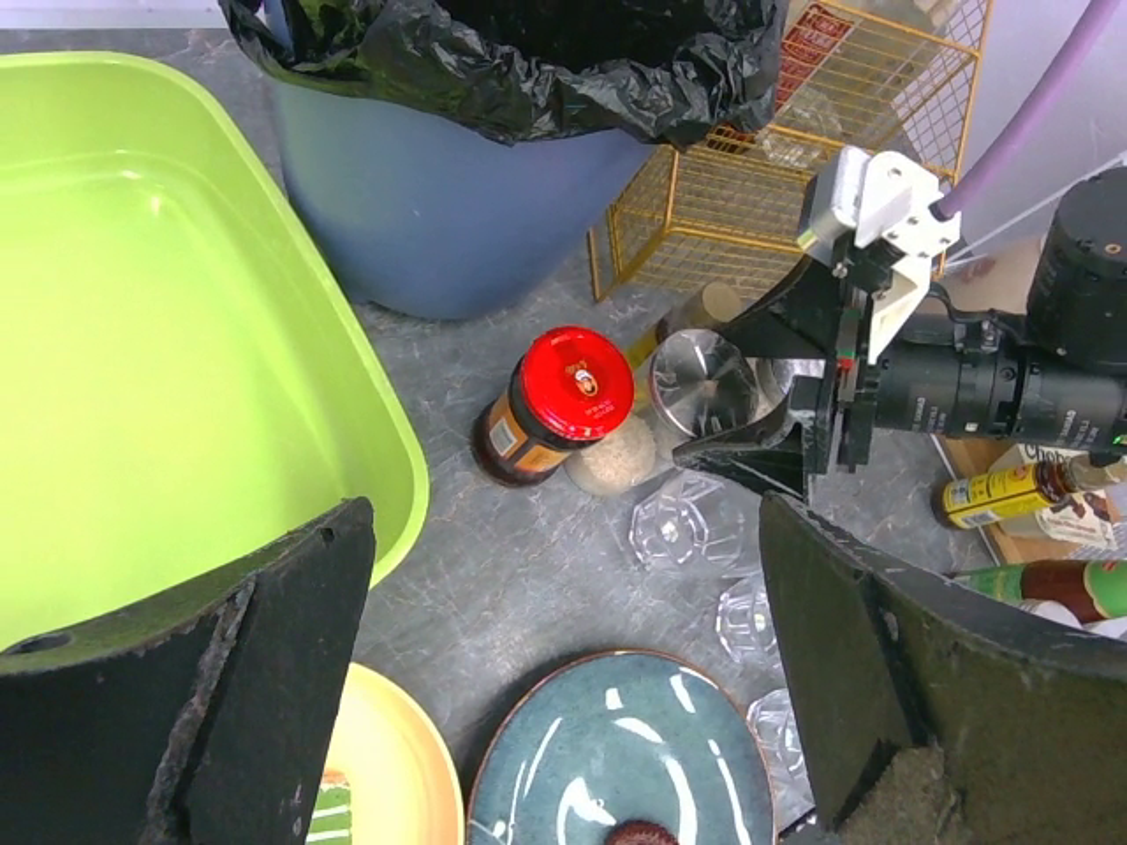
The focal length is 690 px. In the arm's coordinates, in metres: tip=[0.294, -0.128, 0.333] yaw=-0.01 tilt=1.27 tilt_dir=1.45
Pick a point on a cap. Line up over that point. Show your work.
Cap: at (576, 379)
Where the gripper would land: (395, 636)
Offset right in the image ≈ 0.071 m
Offset up in the image ≈ 0.127 m
Image right, in the arm's axes = (cos(yaw), sin(yaw)) = (cos(-0.01), sin(-0.01)) = (1.000, -0.010)
Image up, in the arm's axes = (-sin(yaw), cos(yaw)) = (0.010, 1.000)
Move = offset right · image right + offset up · image up = 0.071 · (1.000, -0.010) + 0.127 · (0.010, 1.000) = (0.072, 0.126) m
Target = tip + move = (0.294, -0.128) + (0.072, 0.126) = (0.366, -0.002) m
Length of the move = √(0.072² + 0.126²) = 0.145 m
Lined up already (within 0.02 m)? 0.145 ≥ 0.02, so no
